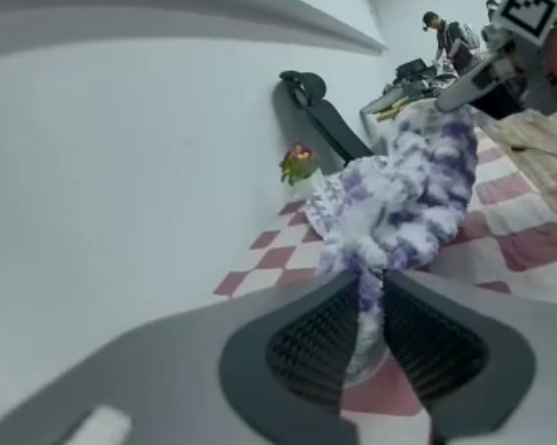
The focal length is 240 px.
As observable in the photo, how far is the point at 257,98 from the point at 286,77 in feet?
0.52

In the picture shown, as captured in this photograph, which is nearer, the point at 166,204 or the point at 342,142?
the point at 166,204

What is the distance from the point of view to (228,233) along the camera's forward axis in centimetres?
66.0

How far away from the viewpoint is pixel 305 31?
3.857 feet

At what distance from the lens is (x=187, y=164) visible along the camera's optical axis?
0.59 m

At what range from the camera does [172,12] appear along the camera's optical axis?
0.54 m

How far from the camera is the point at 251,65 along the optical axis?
2.606ft

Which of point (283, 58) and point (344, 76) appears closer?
point (283, 58)

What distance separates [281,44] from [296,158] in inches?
28.87

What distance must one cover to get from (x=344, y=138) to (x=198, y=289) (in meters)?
0.71

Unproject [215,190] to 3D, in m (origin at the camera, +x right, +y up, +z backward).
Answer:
(-0.162, 0.078, -0.650)

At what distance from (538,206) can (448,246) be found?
142 millimetres

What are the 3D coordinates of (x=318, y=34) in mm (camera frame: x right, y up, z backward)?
(192, 1264, -1323)

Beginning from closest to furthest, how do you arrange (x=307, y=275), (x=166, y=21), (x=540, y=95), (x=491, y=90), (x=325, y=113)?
(x=540, y=95)
(x=491, y=90)
(x=307, y=275)
(x=166, y=21)
(x=325, y=113)

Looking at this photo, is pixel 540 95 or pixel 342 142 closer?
pixel 540 95

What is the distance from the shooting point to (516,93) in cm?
16.1

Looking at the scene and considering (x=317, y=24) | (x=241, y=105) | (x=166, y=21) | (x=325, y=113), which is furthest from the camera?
(x=317, y=24)

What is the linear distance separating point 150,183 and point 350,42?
2.42m

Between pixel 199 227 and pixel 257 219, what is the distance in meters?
0.19

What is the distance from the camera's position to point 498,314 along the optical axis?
0.182 ft

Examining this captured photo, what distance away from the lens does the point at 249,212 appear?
2.376ft

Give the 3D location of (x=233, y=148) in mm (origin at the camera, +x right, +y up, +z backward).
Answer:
(-137, 208, -709)

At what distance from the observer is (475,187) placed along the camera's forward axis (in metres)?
0.32
